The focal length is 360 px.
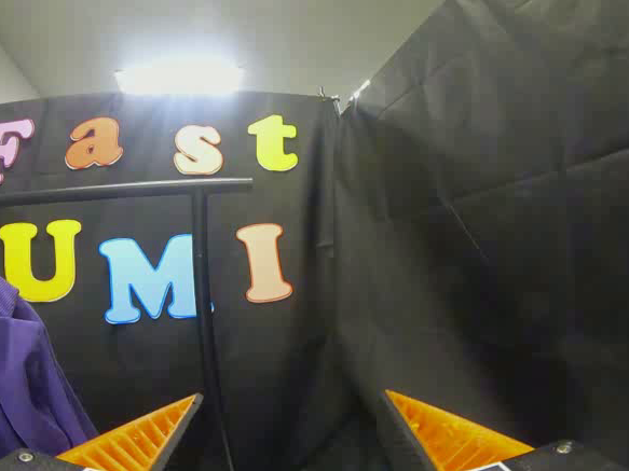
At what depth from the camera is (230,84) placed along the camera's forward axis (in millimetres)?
3349

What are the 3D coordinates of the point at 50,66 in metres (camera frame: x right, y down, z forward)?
(-2.642, -1.998, 2.320)

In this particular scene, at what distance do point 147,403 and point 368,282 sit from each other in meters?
0.871

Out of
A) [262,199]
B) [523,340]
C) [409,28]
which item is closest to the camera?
[523,340]

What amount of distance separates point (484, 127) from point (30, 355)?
0.972m

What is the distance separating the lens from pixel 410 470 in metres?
0.089

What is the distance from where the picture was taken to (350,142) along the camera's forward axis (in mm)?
1363

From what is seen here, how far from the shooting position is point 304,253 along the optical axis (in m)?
1.308

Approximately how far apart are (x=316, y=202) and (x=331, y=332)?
0.585m

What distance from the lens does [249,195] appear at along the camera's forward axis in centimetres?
129.9

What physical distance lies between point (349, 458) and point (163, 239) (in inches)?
45.80

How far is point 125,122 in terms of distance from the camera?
120.8cm

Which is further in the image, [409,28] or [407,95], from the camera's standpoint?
[409,28]

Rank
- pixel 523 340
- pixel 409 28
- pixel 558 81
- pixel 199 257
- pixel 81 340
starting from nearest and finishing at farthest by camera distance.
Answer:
1. pixel 199 257
2. pixel 558 81
3. pixel 523 340
4. pixel 81 340
5. pixel 409 28

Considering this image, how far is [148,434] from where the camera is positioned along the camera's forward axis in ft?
0.317

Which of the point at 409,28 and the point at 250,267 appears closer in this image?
the point at 250,267

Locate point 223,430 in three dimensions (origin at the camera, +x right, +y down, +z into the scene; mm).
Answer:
(-103, 261, 336)

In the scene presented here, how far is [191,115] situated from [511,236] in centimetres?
129.4

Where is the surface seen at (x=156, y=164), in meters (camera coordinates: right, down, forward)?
(-0.604, -0.316, 1.208)

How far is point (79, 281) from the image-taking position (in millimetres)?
973

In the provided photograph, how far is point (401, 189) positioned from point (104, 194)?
850mm

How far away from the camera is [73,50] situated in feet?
7.354
